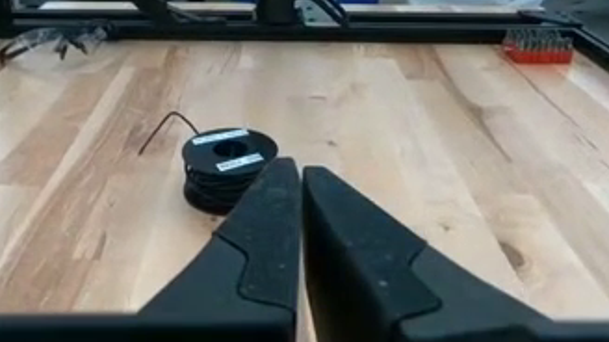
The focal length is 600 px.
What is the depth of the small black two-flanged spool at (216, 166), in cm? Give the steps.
Actual size ≈ 6.6 cm
Endpoints: (188, 200), (248, 129)
Size in pixels = sqrt((248 - 188)^2 + (200 - 129)^2) = 93 px
Distance = focal length * actual size / size in pixels = 600 * 6.6 / 93 = 42.6 cm
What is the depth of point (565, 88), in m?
0.611
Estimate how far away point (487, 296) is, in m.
0.062
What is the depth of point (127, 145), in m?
0.500
